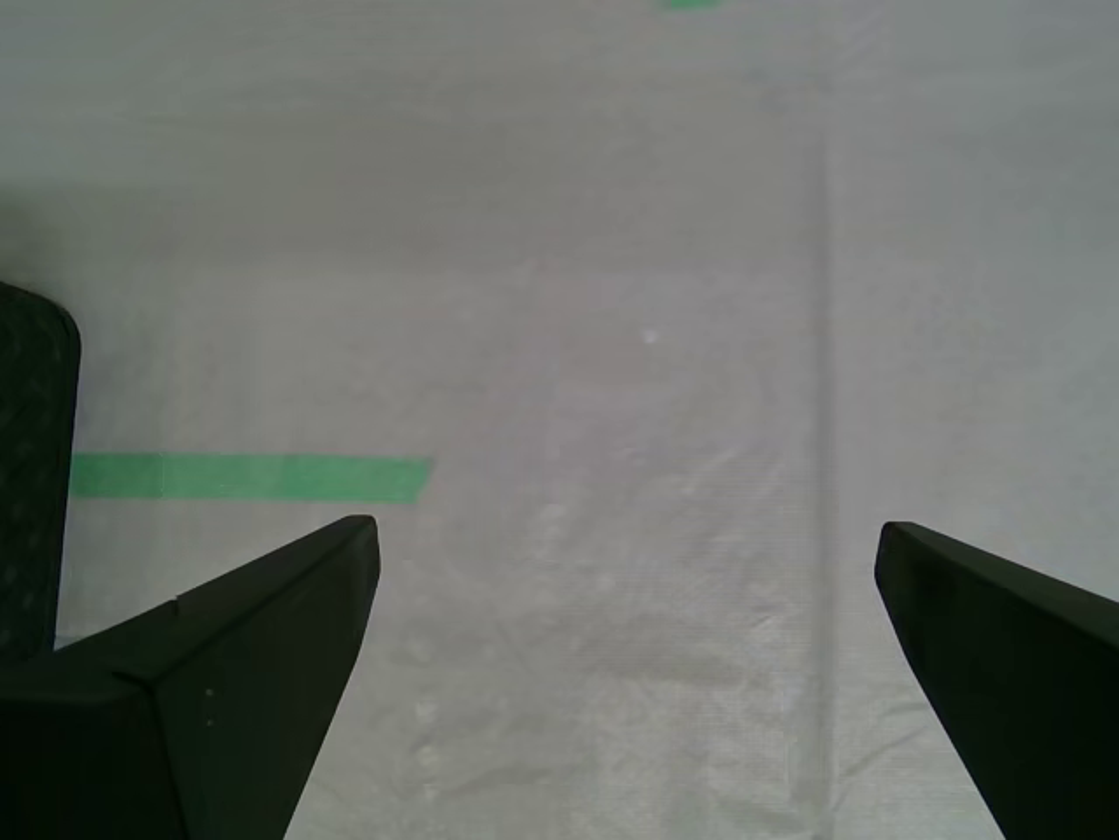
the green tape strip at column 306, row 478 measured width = 1.8 cm.
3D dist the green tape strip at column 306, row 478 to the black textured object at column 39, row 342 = 11.6 cm.
